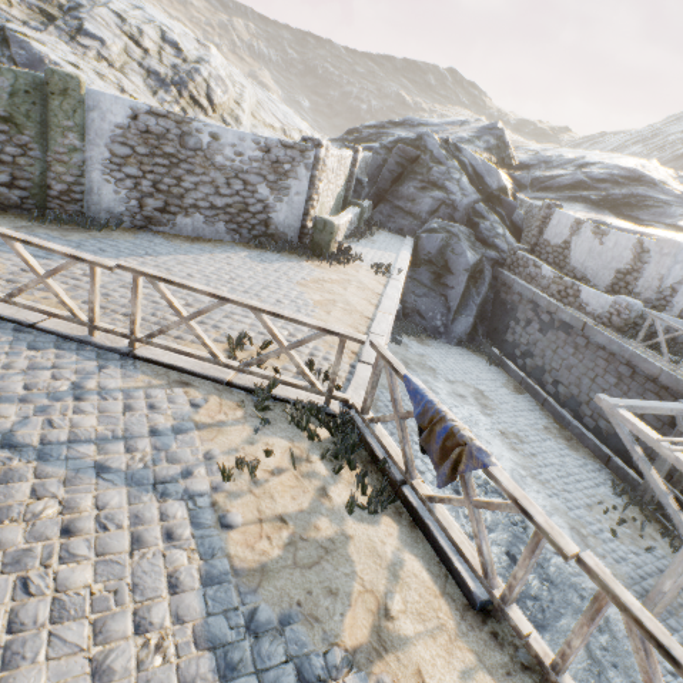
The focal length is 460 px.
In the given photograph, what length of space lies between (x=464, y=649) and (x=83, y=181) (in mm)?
12132

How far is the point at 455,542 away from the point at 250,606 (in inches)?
79.5

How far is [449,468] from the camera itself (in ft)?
14.5

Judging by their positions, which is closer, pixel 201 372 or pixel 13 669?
pixel 13 669

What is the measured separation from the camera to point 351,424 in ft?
20.4

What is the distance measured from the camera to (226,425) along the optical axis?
573 centimetres

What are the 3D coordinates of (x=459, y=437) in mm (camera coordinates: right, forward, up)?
(1178, 4413, -941)

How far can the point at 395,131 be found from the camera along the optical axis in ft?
95.0

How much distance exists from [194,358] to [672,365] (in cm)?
1235

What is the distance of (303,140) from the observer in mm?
13117

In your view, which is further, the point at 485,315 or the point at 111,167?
the point at 485,315

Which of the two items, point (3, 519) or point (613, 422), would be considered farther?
point (613, 422)

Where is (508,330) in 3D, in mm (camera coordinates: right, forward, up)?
(6985, 18468, 474)

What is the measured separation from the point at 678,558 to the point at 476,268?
13852 millimetres

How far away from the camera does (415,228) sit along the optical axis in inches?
803

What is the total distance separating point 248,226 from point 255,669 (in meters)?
11.7

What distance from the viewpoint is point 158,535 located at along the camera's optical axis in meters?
4.15

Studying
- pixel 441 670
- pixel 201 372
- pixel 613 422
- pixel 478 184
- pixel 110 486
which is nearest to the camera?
pixel 441 670

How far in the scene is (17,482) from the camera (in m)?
4.37

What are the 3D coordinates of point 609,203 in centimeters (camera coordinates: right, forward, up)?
(1606, 2603, 826)

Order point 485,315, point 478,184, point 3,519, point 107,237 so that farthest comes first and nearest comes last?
point 478,184, point 485,315, point 107,237, point 3,519

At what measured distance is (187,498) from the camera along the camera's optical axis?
15.0ft

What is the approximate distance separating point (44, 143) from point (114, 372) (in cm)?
756
